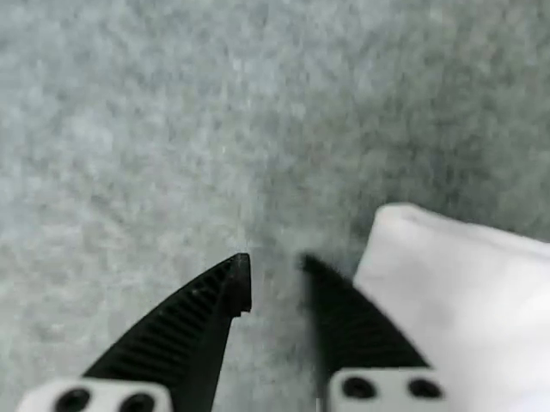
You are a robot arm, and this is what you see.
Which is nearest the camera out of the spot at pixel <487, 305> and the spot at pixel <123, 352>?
the spot at pixel <123, 352>
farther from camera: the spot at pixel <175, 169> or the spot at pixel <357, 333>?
the spot at pixel <175, 169>
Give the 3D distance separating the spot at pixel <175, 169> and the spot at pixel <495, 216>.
approx. 4 inches
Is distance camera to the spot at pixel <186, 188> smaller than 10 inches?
yes
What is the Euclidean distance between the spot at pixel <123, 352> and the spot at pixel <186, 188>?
approx. 2 inches
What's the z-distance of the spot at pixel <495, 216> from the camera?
approx. 5 inches
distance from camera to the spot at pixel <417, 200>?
approx. 5 inches
